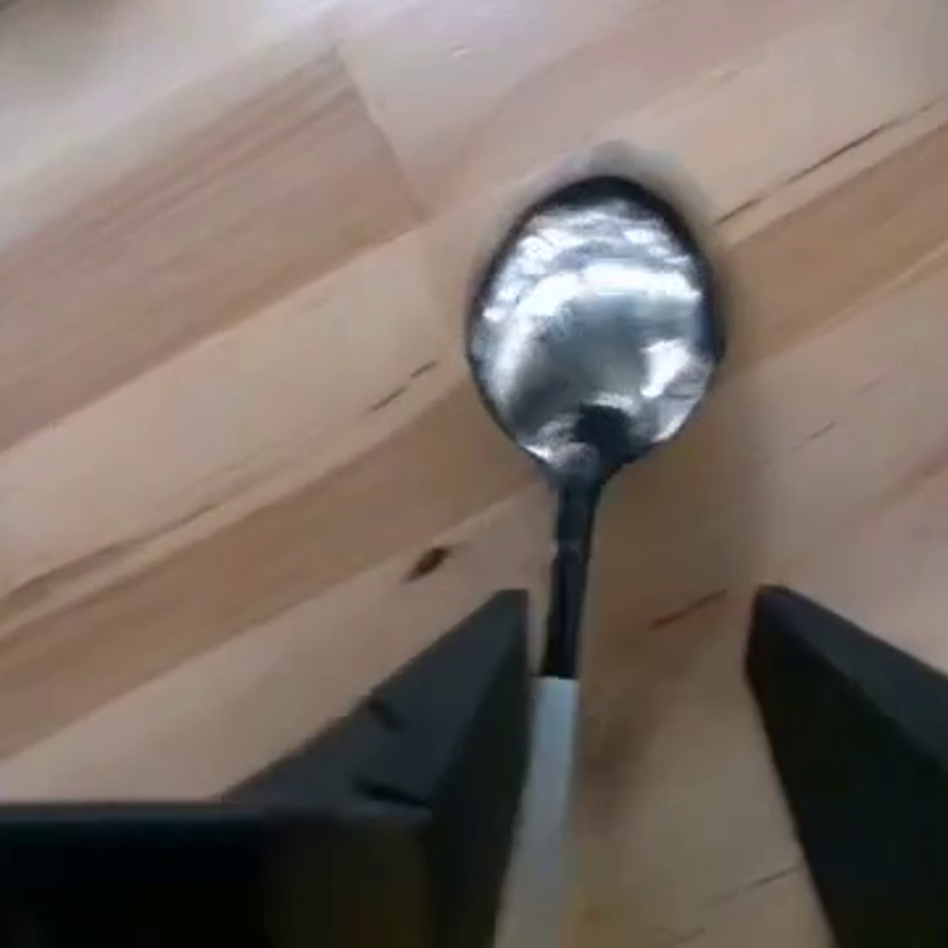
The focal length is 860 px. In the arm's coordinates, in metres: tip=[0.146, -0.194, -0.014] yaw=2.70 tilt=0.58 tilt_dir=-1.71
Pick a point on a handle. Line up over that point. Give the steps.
Handle: pixel (578, 496)
Spot straight below the gripper: (658, 617)
Offset right in the image ≈ -0.009 m
Offset up in the image ≈ 0.015 m
Image right, in the arm's axes = (cos(yaw), sin(yaw)) = (cos(2.70), sin(2.70)) = (-0.904, 0.427)
Image up, in the arm's axes = (-sin(yaw), cos(yaw)) = (-0.427, -0.904)
Move = offset right · image right + offset up · image up = -0.009 · (-0.904, 0.427) + 0.015 · (-0.427, -0.904) = (0.002, -0.017) m
Target = tip + move = (0.146, -0.194) + (0.002, -0.017) = (0.148, -0.211) m
Length of the move = √(0.002² + (-0.017)²) = 0.017 m
Already lined up (within 0.02 m)? 0.017 < 0.02, so yes
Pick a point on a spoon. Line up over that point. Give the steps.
Spoon: pixel (596, 319)
Spot straight below the gripper: (658, 617)
Offset right in the image ≈ -0.006 m
Offset up in the image ≈ 0.037 m
Image right, in the arm's axes = (cos(yaw), sin(yaw)) = (cos(2.70), sin(2.70)) = (-0.904, 0.427)
Image up, in the arm's axes = (-sin(yaw), cos(yaw)) = (-0.427, -0.904)
Move = offset right · image right + offset up · image up = -0.006 · (-0.904, 0.427) + 0.037 · (-0.427, -0.904) = (-0.010, -0.036) m
Target = tip + move = (0.146, -0.194) + (-0.010, -0.036) = (0.136, -0.230) m
Length of the move = √((-0.010)² + (-0.036)²) = 0.037 m
Already lined up (within 0.02 m)? 0.037 ≥ 0.02, so no
